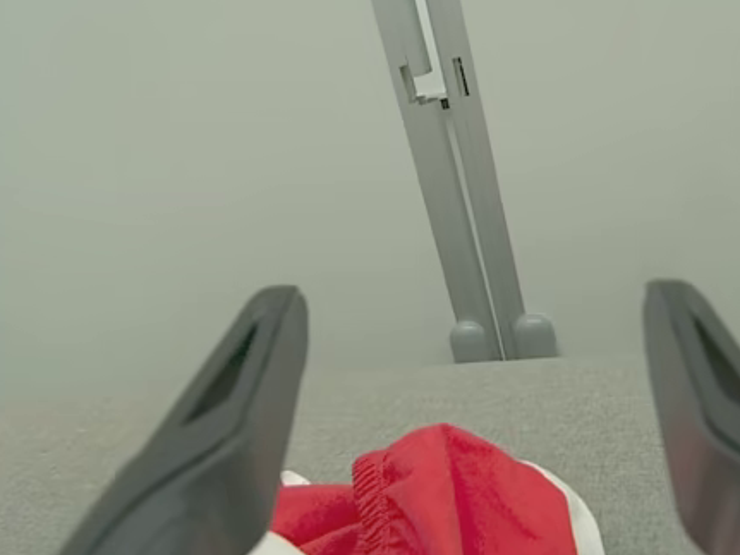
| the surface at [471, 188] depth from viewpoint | 803 millimeters |
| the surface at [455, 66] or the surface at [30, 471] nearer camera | the surface at [30, 471] |
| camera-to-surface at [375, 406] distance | 496 millimeters |
